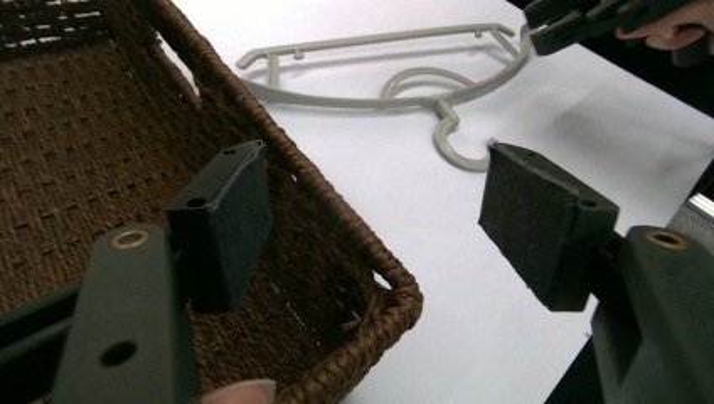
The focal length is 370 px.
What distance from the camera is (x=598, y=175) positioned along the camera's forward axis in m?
0.353

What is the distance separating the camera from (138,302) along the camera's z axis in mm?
60

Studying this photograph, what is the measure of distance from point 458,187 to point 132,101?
0.276 m

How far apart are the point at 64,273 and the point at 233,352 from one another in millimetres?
106

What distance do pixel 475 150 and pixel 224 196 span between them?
29.7 centimetres

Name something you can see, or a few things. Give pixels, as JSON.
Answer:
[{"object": "hanger", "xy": [379, 39]}]

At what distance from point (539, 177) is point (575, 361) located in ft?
0.683

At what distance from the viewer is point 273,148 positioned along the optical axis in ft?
0.465

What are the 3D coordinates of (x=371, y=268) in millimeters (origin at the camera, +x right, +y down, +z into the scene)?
(5, 22, 122)

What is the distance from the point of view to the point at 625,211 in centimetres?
33.1

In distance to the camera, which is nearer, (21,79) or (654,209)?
(21,79)

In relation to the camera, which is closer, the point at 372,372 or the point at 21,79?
the point at 372,372

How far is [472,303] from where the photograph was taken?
0.806 ft

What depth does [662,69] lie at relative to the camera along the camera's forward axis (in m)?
0.507

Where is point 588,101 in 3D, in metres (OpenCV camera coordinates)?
(0.277, -0.120, 0.434)

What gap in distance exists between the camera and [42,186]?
233 millimetres

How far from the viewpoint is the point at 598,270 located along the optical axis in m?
0.078

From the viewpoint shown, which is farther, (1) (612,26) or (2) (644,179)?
(2) (644,179)
